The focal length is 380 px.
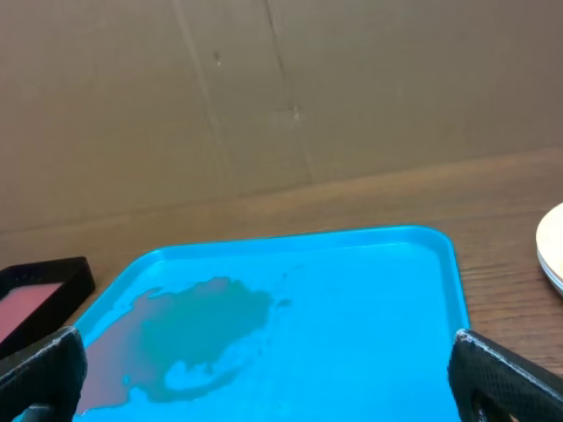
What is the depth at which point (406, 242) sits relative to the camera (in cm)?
42.5

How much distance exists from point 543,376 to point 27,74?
2.808ft

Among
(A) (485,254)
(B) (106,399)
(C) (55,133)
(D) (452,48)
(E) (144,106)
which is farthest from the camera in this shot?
(C) (55,133)

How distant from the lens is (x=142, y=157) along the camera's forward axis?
70.7 cm

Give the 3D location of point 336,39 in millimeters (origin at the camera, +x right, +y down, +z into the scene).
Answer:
(76, -241, 535)

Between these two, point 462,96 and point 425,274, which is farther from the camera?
point 462,96

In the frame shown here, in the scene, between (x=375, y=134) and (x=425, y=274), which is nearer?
(x=425, y=274)

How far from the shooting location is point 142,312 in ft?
1.457

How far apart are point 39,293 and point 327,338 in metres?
0.460

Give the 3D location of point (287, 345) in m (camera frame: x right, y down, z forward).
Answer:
(0.005, 0.119, 0.339)

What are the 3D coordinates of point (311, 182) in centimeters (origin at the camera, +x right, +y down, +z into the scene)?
(5.0, -4.9, 64.8)

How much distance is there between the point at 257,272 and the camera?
17.80 inches

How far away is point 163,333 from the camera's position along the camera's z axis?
1.305 ft

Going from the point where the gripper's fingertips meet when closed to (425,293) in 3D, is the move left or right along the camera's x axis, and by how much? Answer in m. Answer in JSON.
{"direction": "right", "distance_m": 0.134}

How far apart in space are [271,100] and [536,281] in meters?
0.426

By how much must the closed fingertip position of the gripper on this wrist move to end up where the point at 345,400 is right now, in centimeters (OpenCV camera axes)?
(5.0, 10.3, 18.2)

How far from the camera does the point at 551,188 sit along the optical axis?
445mm

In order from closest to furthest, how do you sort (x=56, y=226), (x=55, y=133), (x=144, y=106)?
(x=144, y=106), (x=55, y=133), (x=56, y=226)

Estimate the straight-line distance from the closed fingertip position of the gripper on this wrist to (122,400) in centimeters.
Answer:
30.4

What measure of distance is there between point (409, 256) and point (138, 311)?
12.45 inches

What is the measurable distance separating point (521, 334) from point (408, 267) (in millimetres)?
117

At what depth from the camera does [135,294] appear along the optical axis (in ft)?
1.586

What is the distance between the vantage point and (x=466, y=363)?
9.0 centimetres

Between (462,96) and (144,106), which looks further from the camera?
(144,106)

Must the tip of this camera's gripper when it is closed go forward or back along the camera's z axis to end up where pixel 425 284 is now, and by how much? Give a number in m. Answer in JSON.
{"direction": "forward", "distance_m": 0.265}

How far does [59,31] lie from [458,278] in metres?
0.712

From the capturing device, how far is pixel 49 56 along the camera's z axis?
656 millimetres
